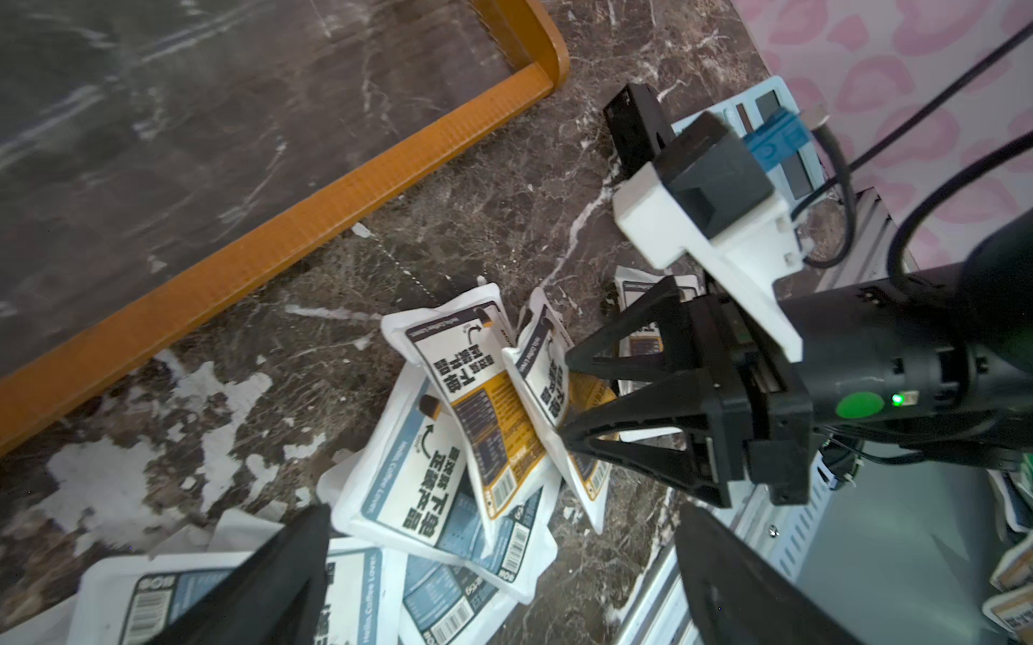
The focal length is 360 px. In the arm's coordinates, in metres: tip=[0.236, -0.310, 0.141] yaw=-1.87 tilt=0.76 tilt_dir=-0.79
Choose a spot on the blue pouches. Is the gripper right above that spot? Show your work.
Blue pouches: pixel (407, 474)
Spot straight below the gripper: (433, 470)
Error right in the image ≈ -0.011 m
Error up in the image ≈ 0.000 m
Image right, in the arm's axes = (cos(yaw), sin(yaw)) = (cos(-1.87), sin(-1.87)) = (-0.295, -0.956)
Image up, in the arm's axes = (-sin(yaw), cos(yaw)) = (0.956, -0.295)
Move = error right * image right + error up * image up = -0.011 * (-0.295, -0.956) + 0.000 * (0.956, -0.295) = (0.003, 0.011) m
Goal = tip + move = (0.236, -0.310) + (0.003, 0.011) = (0.239, -0.299) m
Distance to move = sqrt(0.003^2 + 0.011^2) = 0.011 m
Lined up (within 0.02 m)? 0.011 < 0.02, so yes
